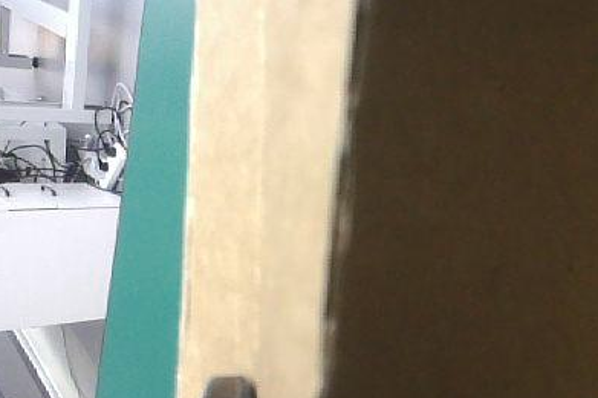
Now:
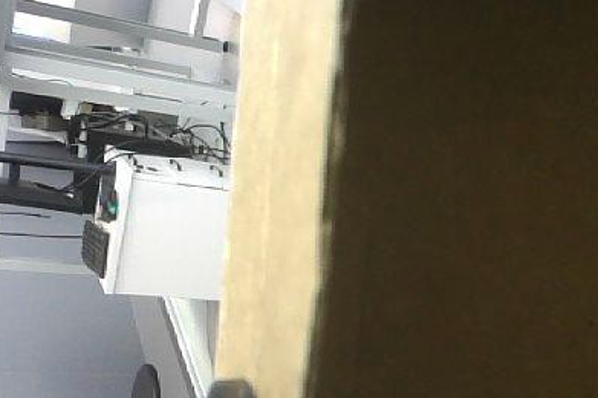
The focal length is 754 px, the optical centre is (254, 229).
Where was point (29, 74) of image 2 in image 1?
out of view
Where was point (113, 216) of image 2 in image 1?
out of view
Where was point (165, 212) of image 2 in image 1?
[1, 241]
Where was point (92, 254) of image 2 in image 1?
out of view
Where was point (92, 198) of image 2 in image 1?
out of view
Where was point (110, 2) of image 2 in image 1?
out of view
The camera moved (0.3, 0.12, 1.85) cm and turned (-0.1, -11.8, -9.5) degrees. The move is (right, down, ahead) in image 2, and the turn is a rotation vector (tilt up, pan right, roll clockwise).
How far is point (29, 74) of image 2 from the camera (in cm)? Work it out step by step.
Match in image 1: out of view, so can't triangulate
Estimated depth ≈ 282.9 cm
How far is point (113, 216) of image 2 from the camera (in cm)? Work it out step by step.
Match in image 1: out of view, so can't triangulate
Estimated depth ≈ 254.0 cm
